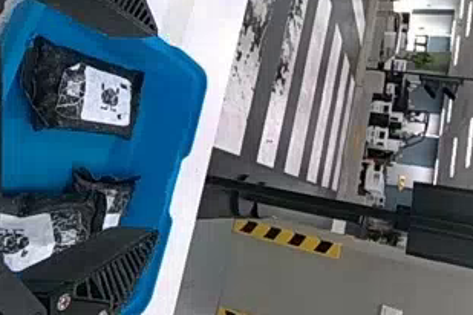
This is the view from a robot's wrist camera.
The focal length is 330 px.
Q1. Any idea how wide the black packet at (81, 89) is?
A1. 7.5 cm

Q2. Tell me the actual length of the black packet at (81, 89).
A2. 12.6 cm

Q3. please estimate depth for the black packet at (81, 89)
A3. 33.1 cm

